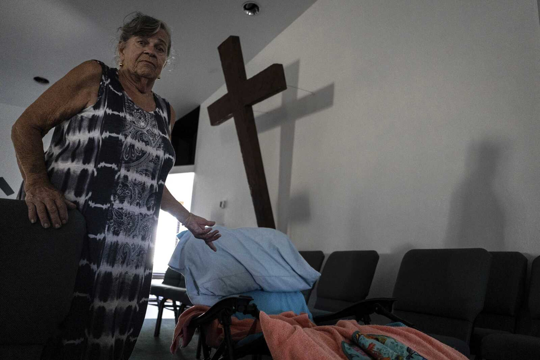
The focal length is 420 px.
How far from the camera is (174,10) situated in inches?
171

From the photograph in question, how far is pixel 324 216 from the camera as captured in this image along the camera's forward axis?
3527mm

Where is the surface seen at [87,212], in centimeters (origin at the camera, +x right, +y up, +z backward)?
(-46, -8, -105)

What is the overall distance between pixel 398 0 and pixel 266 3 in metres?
1.53

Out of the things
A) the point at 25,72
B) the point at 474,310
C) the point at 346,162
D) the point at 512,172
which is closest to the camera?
the point at 474,310

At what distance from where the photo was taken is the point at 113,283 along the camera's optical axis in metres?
1.06

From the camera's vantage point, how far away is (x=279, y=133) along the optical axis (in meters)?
4.44

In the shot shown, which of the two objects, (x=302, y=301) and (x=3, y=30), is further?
(x=3, y=30)

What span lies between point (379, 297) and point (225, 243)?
1373 millimetres

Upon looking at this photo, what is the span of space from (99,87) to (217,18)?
3.62 meters

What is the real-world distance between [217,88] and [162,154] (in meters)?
5.24

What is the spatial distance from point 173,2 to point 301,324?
3.72 metres

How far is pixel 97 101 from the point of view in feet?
3.77

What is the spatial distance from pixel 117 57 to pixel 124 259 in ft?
2.33

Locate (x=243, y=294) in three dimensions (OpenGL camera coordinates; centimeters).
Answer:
(-10, -46, -167)

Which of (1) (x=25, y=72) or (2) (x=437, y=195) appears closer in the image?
(2) (x=437, y=195)

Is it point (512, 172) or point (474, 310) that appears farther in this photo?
point (512, 172)

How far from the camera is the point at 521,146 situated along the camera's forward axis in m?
2.14

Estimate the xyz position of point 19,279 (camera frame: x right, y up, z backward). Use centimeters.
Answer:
(-40, -16, -67)

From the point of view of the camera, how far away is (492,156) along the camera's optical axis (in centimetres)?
228

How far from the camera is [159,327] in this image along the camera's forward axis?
417 centimetres

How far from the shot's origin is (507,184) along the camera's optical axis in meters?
2.18

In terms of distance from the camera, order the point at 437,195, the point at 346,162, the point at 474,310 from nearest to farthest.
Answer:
the point at 474,310 < the point at 437,195 < the point at 346,162
